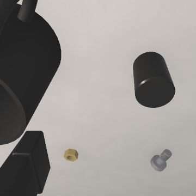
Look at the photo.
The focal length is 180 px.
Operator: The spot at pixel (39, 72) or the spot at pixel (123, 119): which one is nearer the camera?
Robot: The spot at pixel (39, 72) is closer to the camera.
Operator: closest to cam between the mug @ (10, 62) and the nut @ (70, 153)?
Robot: The mug is the nearer one.
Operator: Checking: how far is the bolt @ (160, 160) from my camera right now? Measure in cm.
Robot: About 26.1 centimetres.
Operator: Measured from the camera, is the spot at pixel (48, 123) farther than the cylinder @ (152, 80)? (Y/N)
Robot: Y
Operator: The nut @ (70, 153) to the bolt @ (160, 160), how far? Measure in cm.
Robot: Around 13.6 centimetres, point to point.
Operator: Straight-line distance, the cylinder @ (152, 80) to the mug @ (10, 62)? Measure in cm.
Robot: My estimate is 10.1 centimetres.
